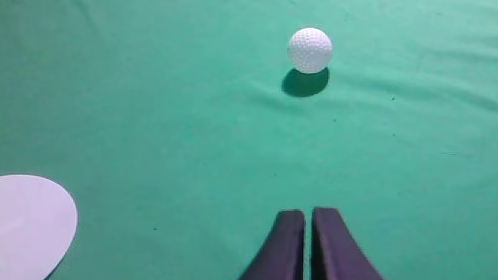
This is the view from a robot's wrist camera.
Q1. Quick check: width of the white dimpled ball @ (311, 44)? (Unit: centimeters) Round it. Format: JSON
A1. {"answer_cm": 4}

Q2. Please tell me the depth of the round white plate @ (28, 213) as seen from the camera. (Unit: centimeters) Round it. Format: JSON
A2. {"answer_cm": 35}

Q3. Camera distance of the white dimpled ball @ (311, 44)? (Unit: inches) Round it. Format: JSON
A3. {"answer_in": 16}

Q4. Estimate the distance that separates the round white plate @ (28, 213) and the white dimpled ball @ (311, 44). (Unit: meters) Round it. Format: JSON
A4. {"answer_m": 0.25}

